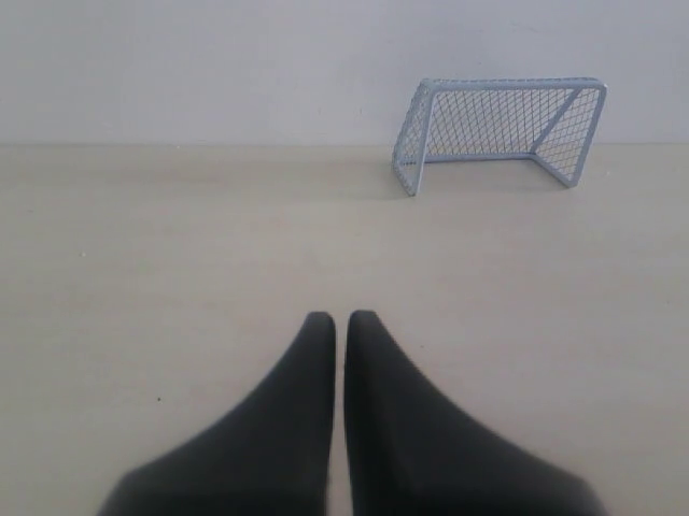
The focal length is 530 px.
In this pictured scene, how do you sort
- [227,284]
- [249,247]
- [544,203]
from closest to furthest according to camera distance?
1. [227,284]
2. [249,247]
3. [544,203]

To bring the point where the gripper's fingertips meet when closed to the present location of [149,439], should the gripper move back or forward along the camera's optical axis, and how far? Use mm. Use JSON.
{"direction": "forward", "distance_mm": 188}

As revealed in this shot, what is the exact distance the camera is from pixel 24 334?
0.373 m

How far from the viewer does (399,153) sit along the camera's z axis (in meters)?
0.635

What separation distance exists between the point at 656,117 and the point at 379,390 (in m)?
0.810

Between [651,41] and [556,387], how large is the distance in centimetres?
53.3

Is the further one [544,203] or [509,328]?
[544,203]

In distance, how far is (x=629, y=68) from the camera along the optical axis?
695 mm

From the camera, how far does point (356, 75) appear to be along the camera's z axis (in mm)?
648

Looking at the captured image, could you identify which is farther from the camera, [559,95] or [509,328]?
[559,95]

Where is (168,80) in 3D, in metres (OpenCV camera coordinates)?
(-0.202, -0.179, 0.618)

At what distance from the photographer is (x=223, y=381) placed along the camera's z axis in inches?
13.67

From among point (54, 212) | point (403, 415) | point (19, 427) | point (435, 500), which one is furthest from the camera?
point (54, 212)

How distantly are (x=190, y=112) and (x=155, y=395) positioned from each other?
1.318 ft

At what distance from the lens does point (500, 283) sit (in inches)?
17.89

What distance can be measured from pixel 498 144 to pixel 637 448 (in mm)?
436

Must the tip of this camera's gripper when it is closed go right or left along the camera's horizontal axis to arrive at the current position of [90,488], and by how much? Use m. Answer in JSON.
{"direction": "left", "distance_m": 0.134}

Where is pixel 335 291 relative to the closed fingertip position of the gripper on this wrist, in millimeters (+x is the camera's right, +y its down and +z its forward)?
(-7, 15, 313)

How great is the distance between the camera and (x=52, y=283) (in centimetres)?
42.3

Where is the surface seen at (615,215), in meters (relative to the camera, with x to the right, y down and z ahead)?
(0.291, -0.020, 0.571)

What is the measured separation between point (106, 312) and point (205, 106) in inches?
12.78

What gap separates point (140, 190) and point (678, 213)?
57.9 centimetres

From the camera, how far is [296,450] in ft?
0.204

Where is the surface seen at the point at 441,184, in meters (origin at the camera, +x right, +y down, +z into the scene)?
(0.115, -0.058, 0.613)

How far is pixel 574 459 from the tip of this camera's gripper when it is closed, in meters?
0.256

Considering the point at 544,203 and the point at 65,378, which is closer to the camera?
the point at 65,378

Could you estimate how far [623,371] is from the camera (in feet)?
1.232
